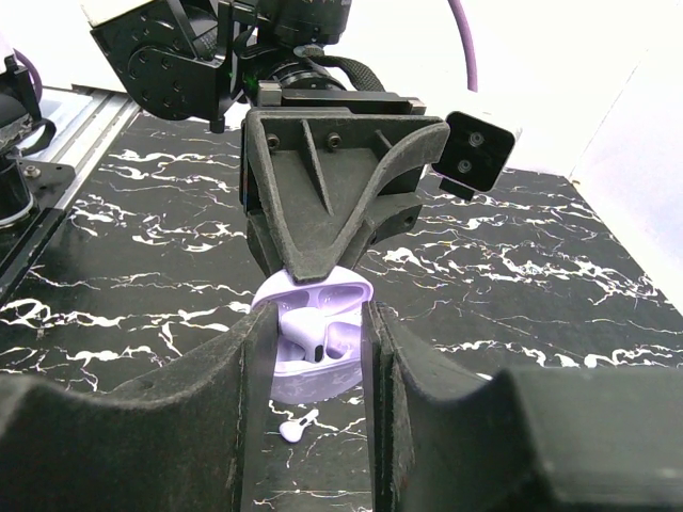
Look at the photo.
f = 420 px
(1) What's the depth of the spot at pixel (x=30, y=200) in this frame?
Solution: Estimated at 40.0 cm.
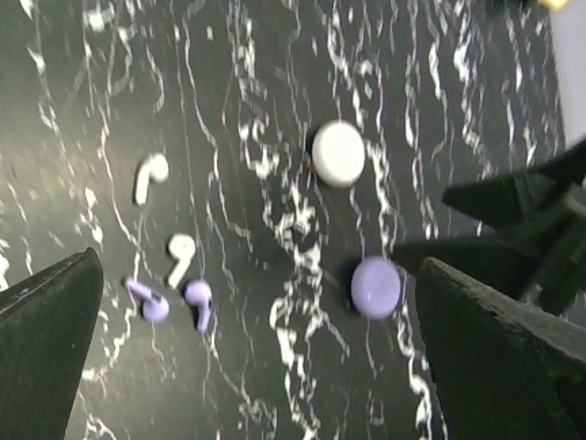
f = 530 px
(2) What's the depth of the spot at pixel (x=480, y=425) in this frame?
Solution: Estimated at 11.0 cm.
